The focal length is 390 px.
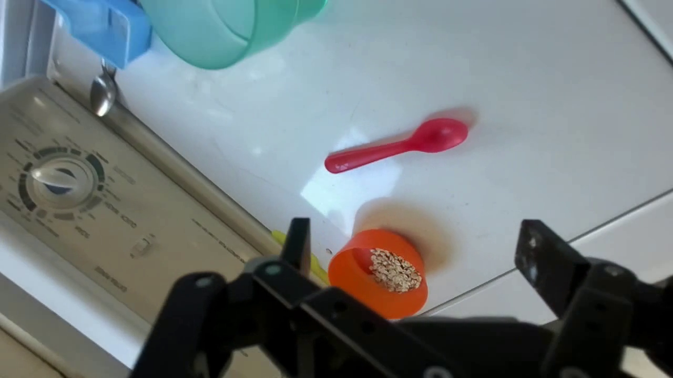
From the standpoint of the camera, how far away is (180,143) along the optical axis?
51.3 cm

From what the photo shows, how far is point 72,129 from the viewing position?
503 millimetres

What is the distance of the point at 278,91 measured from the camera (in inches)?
16.32

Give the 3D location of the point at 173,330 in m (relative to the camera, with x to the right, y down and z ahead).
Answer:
(-0.038, 0.032, 0.089)

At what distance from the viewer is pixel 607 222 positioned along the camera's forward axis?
0.364 metres

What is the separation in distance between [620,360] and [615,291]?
0.038 meters

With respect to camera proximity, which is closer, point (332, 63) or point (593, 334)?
point (593, 334)

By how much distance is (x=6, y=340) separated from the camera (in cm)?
60.8

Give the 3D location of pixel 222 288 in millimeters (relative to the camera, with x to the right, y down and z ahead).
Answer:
(-32, 27, 106)

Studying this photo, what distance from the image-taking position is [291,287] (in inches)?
4.17

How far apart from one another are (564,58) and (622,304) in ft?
0.899

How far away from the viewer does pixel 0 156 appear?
464 millimetres

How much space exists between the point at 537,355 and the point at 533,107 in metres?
0.297

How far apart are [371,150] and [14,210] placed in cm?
42.6

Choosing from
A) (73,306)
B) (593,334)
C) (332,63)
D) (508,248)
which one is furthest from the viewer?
(73,306)

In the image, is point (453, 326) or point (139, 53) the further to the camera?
point (139, 53)

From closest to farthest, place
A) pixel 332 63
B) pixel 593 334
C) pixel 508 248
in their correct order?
pixel 593 334 → pixel 332 63 → pixel 508 248

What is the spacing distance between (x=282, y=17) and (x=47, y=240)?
420 mm

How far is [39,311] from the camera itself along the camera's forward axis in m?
0.580

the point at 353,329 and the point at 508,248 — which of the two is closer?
the point at 353,329

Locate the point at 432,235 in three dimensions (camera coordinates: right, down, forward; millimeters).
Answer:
(108, 51, 442)

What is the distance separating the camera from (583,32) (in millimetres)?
291

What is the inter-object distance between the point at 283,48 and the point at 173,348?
35.1cm
